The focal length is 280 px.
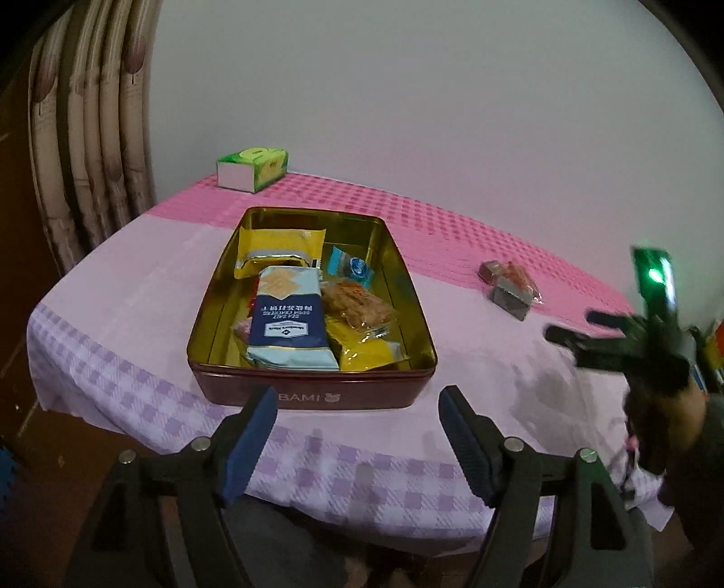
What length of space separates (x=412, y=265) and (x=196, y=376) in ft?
0.98

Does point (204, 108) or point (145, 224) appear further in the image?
point (204, 108)

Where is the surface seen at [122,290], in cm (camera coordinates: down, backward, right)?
(-2.5, -23.7, -27.0)

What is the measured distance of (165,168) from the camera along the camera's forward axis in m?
0.62

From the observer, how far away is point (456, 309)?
320 mm

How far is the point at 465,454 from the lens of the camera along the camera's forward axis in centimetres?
7.8

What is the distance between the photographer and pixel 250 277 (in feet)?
0.94

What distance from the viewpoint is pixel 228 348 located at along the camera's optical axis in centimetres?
22.4

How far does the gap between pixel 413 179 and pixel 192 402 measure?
0.57 meters

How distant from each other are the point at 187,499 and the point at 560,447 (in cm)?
30.3

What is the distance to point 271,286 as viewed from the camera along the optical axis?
0.23 meters

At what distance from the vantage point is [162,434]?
0.15 metres

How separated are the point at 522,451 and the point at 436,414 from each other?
0.16 m

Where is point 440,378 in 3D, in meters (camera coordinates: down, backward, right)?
(0.061, -0.241, 0.077)

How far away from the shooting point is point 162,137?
0.55m

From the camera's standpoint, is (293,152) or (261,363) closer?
(261,363)

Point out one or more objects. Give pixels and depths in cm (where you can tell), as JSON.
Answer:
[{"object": "table", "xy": [113, 290]}, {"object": "tin", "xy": [312, 394], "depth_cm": 18.1}]

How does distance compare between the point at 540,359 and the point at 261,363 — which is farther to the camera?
the point at 540,359
